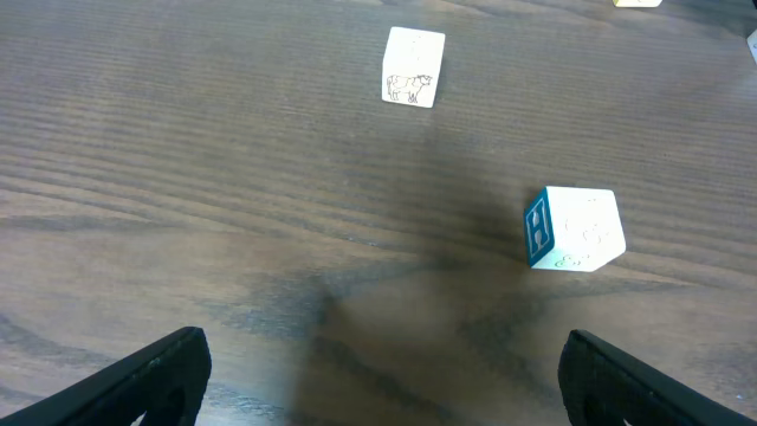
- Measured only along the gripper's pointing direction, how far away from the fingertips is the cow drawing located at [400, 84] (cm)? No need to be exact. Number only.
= 15
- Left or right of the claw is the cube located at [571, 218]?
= right
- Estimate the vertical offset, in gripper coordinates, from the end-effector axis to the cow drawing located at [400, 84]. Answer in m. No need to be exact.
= up 0.04
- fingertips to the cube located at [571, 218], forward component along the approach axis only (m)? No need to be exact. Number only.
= 0.07
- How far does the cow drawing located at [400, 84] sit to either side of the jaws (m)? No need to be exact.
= right 0.01
